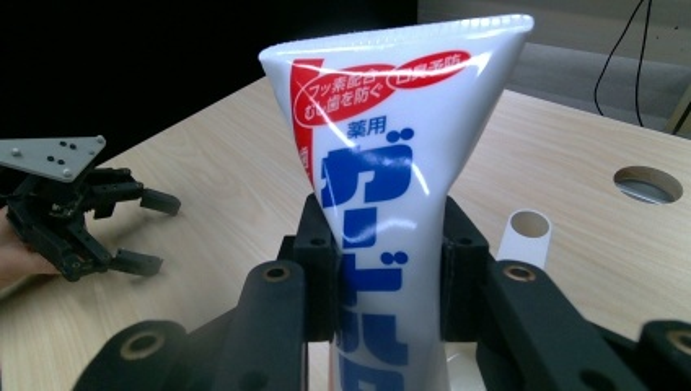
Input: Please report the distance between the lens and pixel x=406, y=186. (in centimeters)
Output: 8
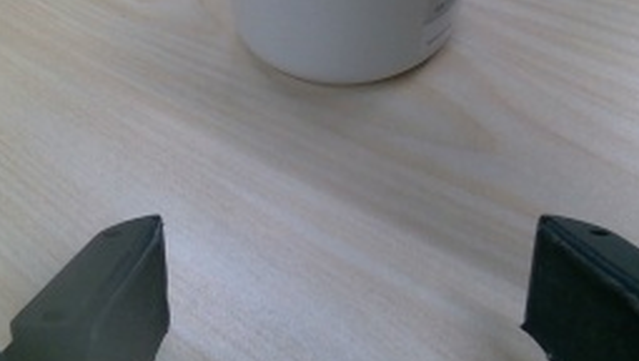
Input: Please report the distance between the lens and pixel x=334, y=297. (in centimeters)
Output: 13
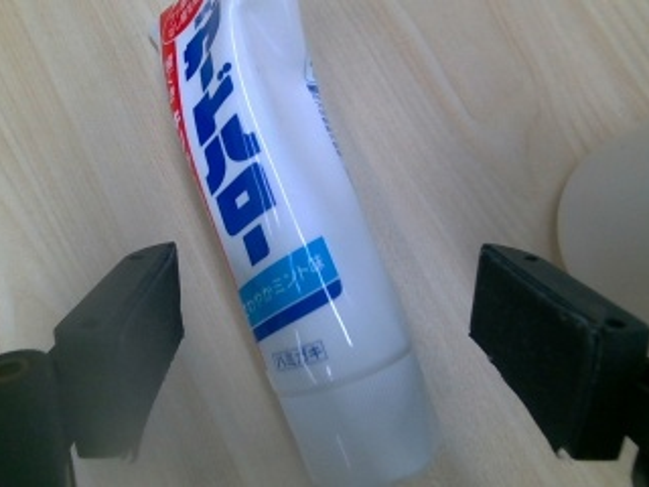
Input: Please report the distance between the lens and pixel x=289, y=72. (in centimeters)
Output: 12
